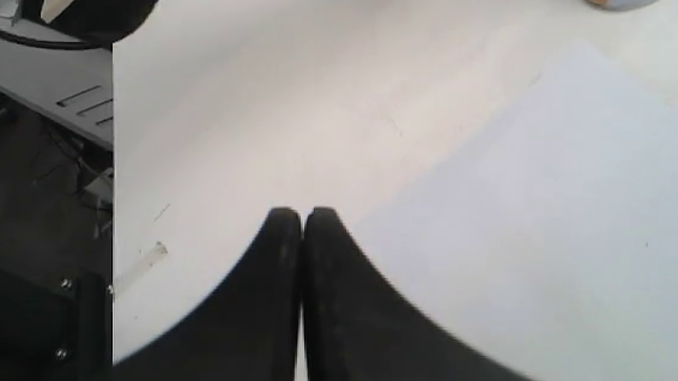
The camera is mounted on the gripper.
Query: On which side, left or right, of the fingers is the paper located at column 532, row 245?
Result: Right.
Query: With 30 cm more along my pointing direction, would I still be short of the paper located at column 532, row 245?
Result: No.
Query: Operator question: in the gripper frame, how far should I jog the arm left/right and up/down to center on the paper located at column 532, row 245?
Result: Right 12.5 cm, then down 9.7 cm.
